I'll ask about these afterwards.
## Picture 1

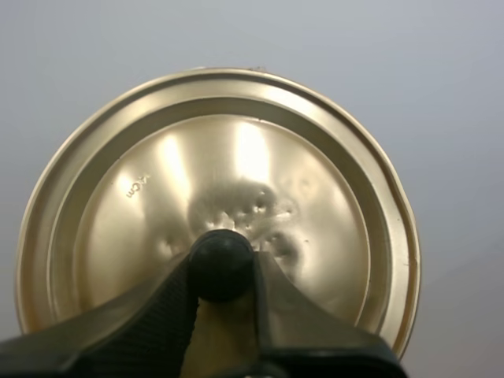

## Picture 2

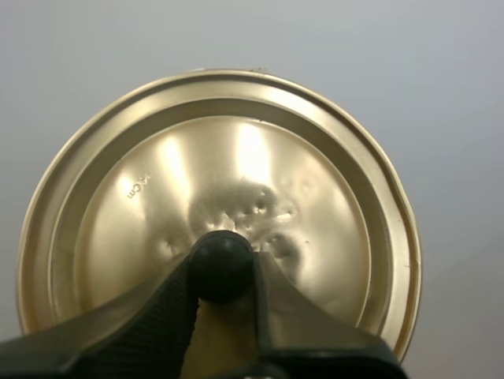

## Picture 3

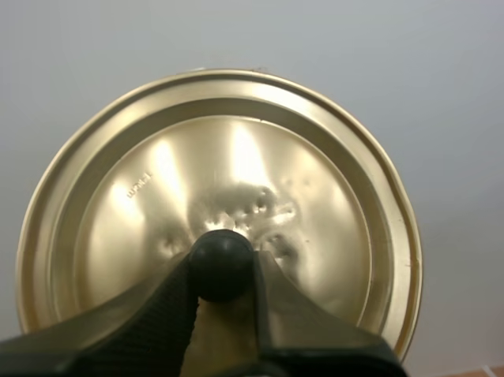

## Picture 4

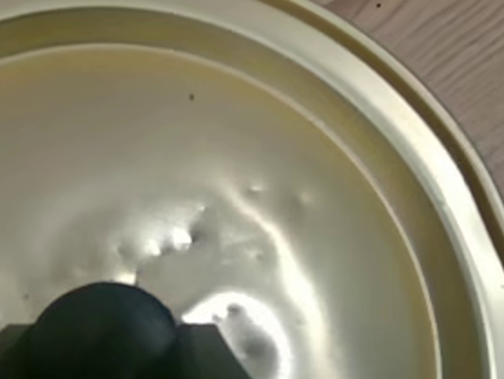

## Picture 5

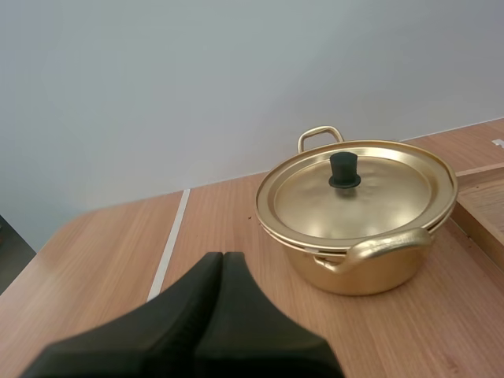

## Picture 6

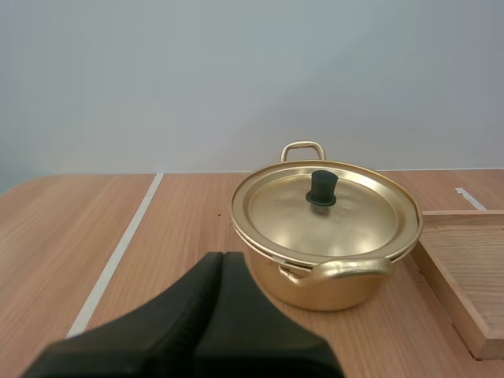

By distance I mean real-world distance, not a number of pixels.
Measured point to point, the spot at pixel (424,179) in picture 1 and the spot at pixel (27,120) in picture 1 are 51.4 cm apart.
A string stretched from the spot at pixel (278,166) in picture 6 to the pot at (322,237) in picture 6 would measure 12.2 cm.
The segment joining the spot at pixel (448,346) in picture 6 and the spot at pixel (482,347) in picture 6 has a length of 2.2 cm.
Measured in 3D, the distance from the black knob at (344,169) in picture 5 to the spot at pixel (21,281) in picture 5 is 43.1 cm.
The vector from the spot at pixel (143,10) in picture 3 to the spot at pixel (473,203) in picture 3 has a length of 48.8 cm.
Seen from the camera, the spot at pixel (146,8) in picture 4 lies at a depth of 14.5 cm.
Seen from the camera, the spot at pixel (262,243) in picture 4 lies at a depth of 14.4 cm.
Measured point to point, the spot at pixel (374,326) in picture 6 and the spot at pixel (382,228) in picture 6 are 8.3 cm apart.
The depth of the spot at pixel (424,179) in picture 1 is 40.3 cm.
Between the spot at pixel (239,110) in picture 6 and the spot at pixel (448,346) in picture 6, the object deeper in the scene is the spot at pixel (239,110) in picture 6.
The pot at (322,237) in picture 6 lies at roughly 24.1 cm from the camera.
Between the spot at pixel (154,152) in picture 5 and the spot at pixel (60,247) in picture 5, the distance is 19.6 cm.
